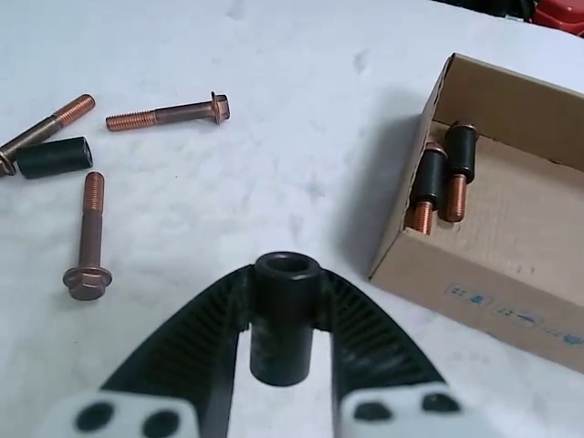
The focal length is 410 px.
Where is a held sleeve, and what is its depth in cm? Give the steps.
Position in the image: (282, 333)
Endpoints: (251, 318), (316, 320)
Apparent size = √((316 - 251)² + (320 - 318)²) = 65 px
True size ≈ 1.9 cm
Distance = focal length · true size / apparent size = 410 · 1.9 / 65 = 12.0 cm
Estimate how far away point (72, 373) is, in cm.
16.8
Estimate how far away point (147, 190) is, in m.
0.221
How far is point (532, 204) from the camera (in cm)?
23.8
